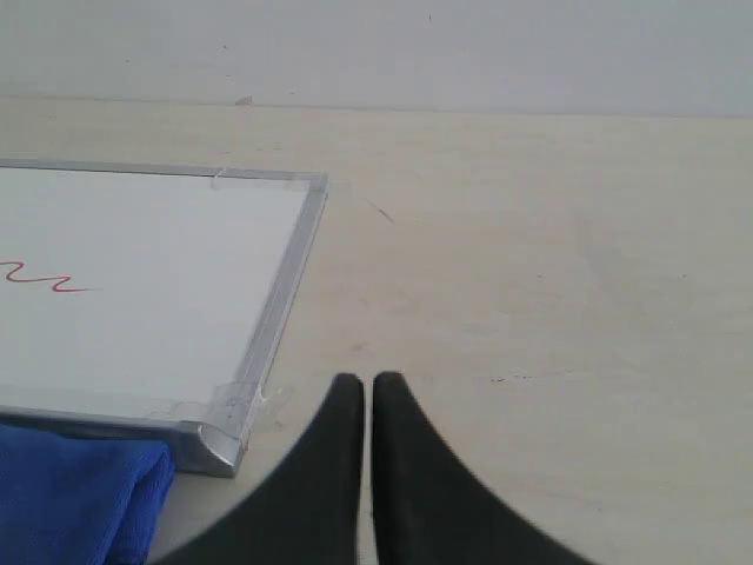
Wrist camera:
Move the jaws to point at the blue cloth at (82,500): how far each way? Left by 126 mm, down by 116 mm
my fingertips and the whiteboard at (150,277): how far apart? Around 348 mm
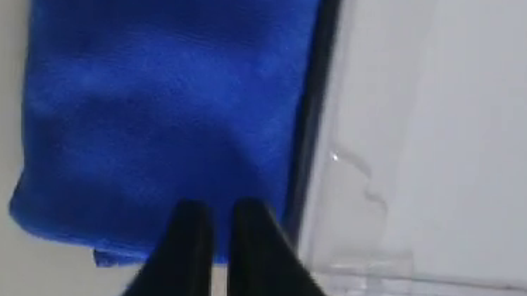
my fingertips and the whiteboard at (507,88): how far apart? Around 152 mm
